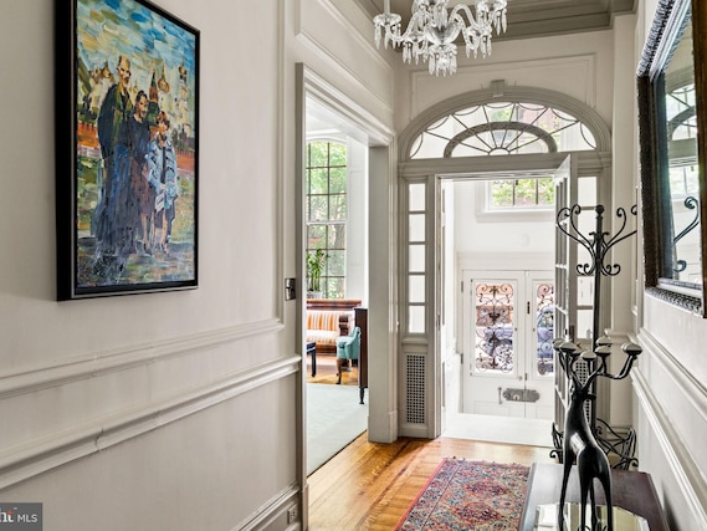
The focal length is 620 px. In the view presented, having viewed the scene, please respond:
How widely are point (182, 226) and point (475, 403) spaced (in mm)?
7094

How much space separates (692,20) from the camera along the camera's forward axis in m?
1.32

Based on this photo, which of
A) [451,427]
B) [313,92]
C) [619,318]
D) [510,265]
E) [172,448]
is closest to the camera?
[172,448]

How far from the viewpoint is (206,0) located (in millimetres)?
2370

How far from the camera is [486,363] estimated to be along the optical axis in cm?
851

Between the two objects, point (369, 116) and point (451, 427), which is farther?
point (451, 427)

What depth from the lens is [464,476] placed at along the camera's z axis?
3986 mm

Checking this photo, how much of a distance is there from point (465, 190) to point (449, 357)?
7.26ft

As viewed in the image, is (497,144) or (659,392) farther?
(497,144)

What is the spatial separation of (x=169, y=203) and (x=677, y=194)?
157 centimetres

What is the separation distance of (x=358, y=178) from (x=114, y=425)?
6.95 metres

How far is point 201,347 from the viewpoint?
7.58ft

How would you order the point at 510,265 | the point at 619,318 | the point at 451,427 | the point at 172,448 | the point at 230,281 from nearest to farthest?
the point at 172,448 < the point at 230,281 < the point at 619,318 < the point at 451,427 < the point at 510,265

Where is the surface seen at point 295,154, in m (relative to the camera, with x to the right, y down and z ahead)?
(-0.30, -0.56, 3.18)

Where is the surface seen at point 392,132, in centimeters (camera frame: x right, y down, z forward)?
(29, -102, 476)

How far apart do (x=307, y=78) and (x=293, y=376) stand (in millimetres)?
1536

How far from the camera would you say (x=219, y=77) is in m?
2.46

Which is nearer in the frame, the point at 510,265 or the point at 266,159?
the point at 266,159

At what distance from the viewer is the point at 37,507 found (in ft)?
5.21

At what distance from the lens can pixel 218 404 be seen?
2.44 meters

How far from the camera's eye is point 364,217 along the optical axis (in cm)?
853

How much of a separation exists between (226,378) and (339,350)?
454cm

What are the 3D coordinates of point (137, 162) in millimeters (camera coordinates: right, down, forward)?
(-668, -318, 1924)
